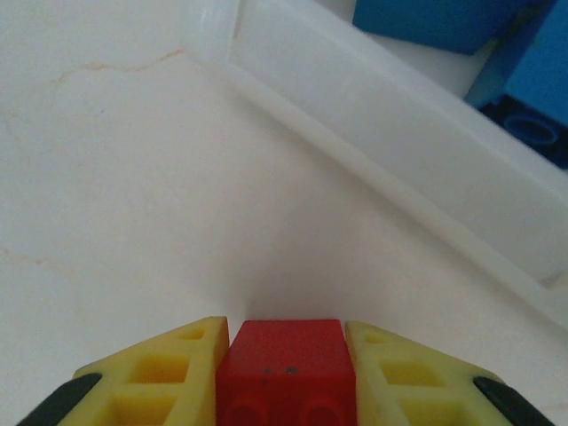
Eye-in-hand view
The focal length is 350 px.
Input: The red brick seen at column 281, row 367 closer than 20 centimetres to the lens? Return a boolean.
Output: true
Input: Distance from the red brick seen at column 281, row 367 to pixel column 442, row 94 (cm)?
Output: ~6.5 centimetres
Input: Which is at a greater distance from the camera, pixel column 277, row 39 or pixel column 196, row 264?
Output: Farther: pixel column 196, row 264
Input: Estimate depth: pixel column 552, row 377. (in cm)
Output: I'd estimate 10.8 centimetres.
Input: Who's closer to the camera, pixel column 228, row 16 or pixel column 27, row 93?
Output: Pixel column 228, row 16 is nearer the lens.
